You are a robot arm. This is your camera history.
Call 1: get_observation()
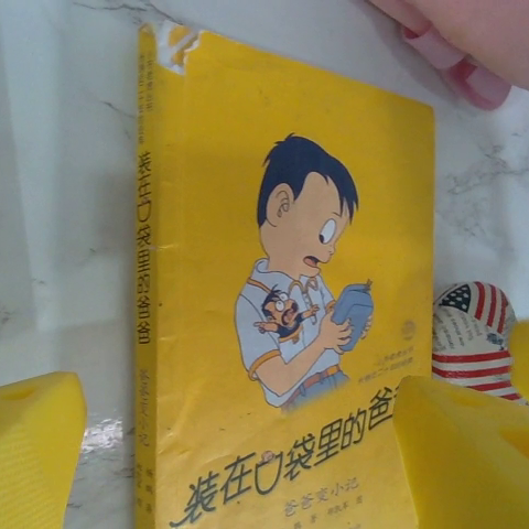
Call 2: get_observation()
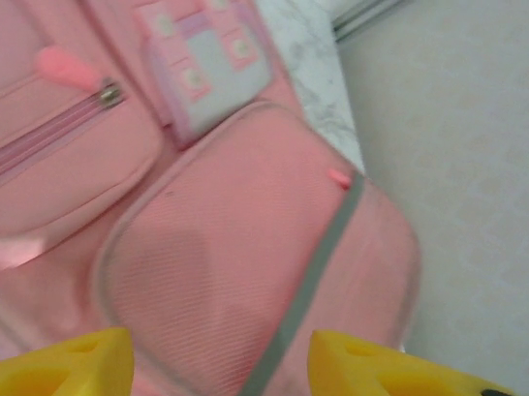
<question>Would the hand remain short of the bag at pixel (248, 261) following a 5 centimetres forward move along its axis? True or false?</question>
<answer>true</answer>
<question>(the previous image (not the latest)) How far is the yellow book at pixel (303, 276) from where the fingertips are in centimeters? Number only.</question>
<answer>7.7</answer>
